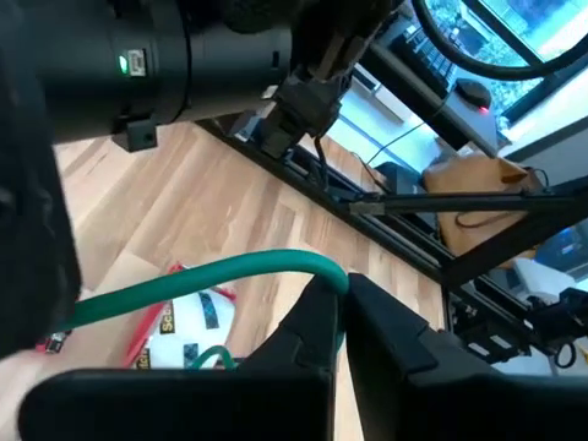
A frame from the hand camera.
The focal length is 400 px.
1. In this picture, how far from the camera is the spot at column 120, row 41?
10.9 centimetres.
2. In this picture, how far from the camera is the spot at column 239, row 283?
43.1 centimetres.
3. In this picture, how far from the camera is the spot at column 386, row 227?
64.2 centimetres.
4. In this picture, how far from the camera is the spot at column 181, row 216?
43.7 centimetres.
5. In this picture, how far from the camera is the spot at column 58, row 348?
28.2 centimetres.
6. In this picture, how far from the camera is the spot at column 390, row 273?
59.8 centimetres.
